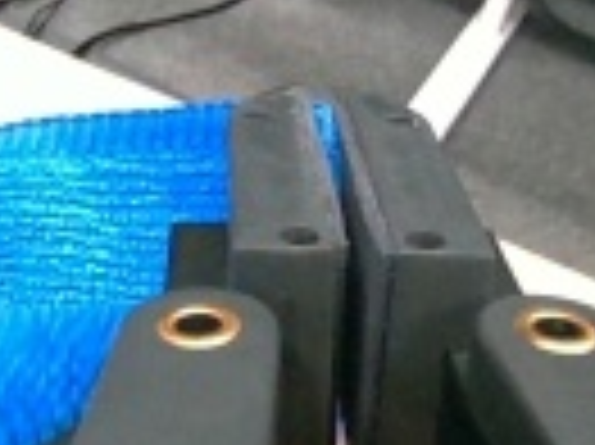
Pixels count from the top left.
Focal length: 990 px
1. Tell me the distance between the camera and the point at <333, 88>. (Unit: centimeters)
144.6
2. Tell me the distance from the viewpoint to the point at <215, 261>. (Unit: centimeters)
9.2
3. I need to know which is nearer the camera, the point at <352, 11> or the point at <379, 356>.
point at <379, 356>
4. For this image, determine the depth of the point at <406, 315>. (Unit: centimeters)
8.1
